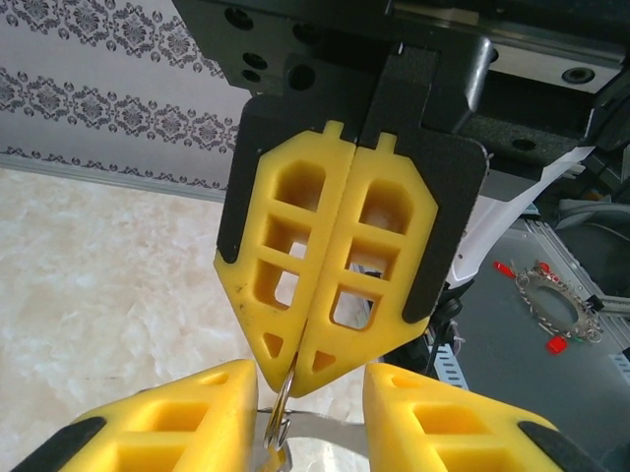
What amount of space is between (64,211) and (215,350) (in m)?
0.296

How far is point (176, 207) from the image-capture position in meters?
0.611

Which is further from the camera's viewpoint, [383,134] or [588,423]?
[588,423]

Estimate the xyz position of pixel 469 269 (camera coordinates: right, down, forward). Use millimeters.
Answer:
(177, 34, 426)

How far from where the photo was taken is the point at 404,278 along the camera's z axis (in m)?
0.083

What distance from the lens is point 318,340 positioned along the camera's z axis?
8.9cm

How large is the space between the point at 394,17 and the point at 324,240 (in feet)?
0.158

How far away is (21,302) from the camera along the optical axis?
0.429 m

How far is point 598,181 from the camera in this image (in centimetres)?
325.2

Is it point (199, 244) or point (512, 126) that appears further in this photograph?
point (199, 244)

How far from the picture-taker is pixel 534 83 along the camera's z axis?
96 mm

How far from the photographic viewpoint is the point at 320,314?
88 millimetres

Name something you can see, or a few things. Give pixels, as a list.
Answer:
- ring wire [279,408]

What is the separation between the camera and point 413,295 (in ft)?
0.272

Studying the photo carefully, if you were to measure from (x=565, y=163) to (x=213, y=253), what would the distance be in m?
0.439

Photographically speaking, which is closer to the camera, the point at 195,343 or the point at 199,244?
the point at 195,343

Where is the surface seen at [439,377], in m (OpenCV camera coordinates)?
(0.182, 0.191, 0.534)

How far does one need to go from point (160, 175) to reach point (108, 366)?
0.391 meters
